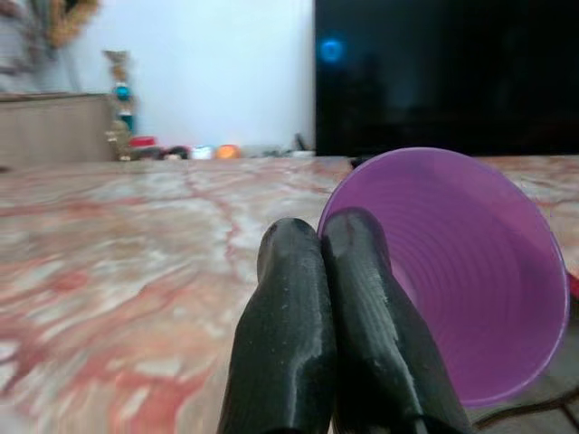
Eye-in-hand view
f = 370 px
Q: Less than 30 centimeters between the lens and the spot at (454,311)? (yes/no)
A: Yes
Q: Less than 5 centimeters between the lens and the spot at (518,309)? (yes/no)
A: No
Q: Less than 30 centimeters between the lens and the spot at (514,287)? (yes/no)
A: Yes
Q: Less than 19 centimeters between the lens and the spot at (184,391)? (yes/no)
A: No
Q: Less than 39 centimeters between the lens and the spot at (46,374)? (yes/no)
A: Yes
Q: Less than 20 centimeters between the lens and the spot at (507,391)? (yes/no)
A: Yes
